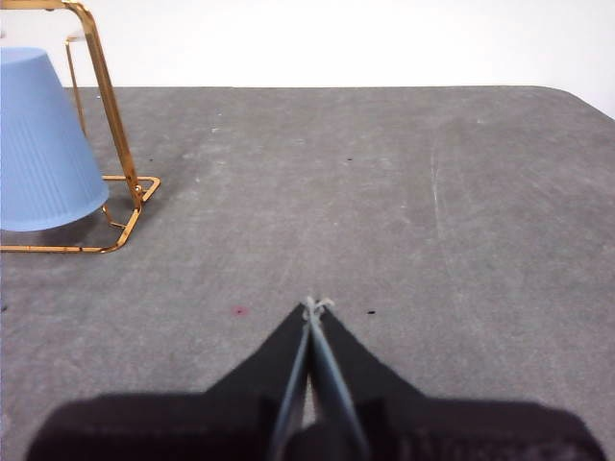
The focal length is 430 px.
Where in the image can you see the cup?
(43,144)

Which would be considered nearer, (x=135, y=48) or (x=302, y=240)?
(x=302, y=240)

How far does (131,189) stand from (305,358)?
322 millimetres

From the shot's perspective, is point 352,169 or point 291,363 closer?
point 291,363

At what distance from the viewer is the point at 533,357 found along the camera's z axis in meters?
0.26

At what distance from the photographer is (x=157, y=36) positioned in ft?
2.22

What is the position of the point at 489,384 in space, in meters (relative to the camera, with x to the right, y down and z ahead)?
(0.098, 0.088, 0.246)

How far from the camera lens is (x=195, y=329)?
0.28 m

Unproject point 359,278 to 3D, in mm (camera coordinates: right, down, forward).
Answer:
(33, 36, 321)

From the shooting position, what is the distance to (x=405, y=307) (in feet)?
0.97

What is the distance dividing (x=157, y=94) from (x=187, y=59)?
0.08 metres

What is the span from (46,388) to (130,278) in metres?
0.10

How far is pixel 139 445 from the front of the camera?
0.05 meters

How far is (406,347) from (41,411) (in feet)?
0.68

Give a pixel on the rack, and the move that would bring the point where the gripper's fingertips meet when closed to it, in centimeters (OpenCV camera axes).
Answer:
(113, 125), offset (-16.5, -11.1, 22.3)

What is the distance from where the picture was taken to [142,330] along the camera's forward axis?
0.28m

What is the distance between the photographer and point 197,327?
279 millimetres

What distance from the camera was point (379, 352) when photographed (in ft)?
0.86

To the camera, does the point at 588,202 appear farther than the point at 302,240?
Yes
